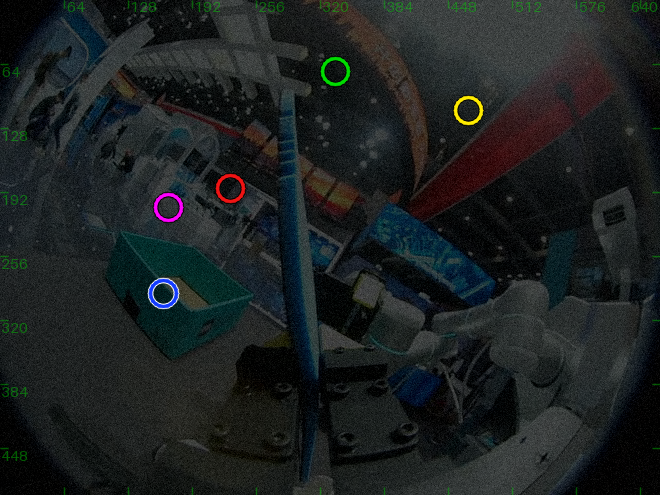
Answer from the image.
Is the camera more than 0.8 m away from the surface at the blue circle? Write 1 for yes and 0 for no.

0

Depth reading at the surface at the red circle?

5.8 m

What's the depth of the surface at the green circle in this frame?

3.6 m

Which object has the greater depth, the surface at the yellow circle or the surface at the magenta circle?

The surface at the magenta circle

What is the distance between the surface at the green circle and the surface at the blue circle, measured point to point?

5.0 m

